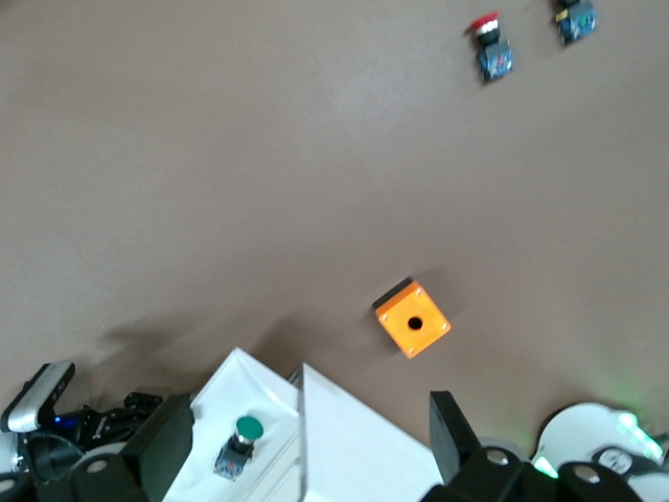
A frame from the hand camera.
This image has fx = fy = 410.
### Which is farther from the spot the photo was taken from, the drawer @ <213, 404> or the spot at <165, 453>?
the drawer @ <213, 404>

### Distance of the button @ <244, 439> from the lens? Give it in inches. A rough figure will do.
approximately 21 in

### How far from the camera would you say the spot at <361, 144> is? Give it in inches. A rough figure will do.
approximately 22 in

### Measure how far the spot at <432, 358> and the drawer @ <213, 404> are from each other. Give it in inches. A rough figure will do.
approximately 13 in

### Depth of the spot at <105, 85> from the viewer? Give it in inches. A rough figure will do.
approximately 21 in

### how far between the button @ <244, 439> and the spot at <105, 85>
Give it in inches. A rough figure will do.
approximately 20 in

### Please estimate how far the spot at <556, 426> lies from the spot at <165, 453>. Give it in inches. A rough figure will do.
approximately 28 in

